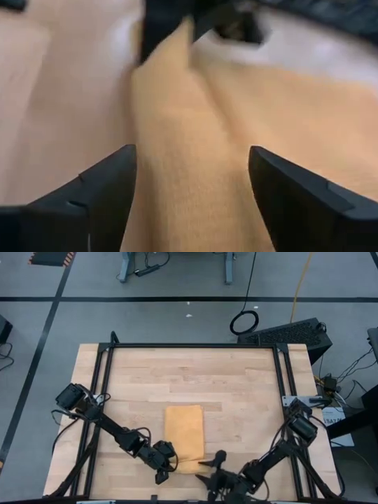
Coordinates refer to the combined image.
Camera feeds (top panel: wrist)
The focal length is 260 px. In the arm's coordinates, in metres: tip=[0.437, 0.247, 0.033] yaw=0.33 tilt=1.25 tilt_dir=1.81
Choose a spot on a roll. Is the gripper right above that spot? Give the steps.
Roll: pixel (177, 165)
Spot straight below the gripper: (180, 179)
Offset right in the image ≈ -0.002 m
Offset up in the image ≈ 0.007 m
Image right, in the arm's axes = (cos(yaw), sin(yaw)) = (cos(0.33), sin(0.33)) = (0.946, 0.324)
Image up, in the arm's axes = (-sin(yaw), cos(yaw)) = (-0.324, 0.946)
Move = offset right · image right + offset up · image up = -0.002 · (0.946, 0.324) + 0.007 · (-0.324, 0.946) = (-0.004, 0.006) m
New position = tip + move = (0.437, 0.247) + (-0.004, 0.006) = (0.433, 0.253) m
Length of the move = √((-0.004)² + 0.006²) = 0.007 m
Lined up (within 0.02 m)? 0.007 < 0.02, so yes
